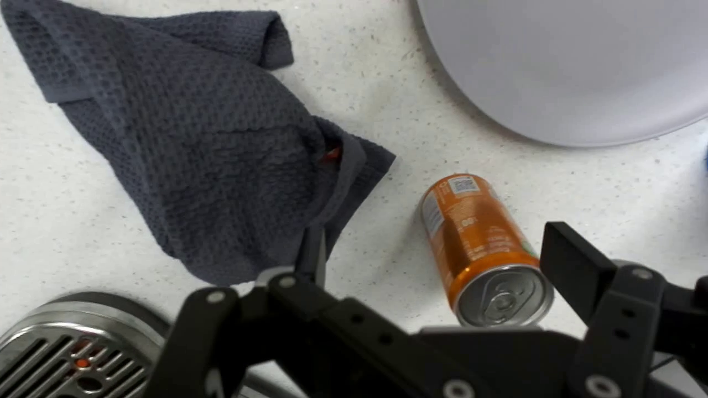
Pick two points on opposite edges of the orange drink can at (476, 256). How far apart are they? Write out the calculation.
Physical size ≈ 5.3 cm
Edge pixels: (440, 273), (523, 235)
Size in the image = √((523 − 440)² + (273 − 235)²) = 91 px
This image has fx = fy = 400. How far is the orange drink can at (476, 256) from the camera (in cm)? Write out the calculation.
Depth = focal length × physical size / size in the image = 400 × 5.3 / 91 = 23.3 cm
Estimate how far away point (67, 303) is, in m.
0.314
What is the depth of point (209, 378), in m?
0.081
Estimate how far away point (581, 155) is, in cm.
29.4
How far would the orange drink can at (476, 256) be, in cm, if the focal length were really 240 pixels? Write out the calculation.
Depth = focal length × physical size / size in the image = 240 × 5.3 / 91 = 14.0 cm
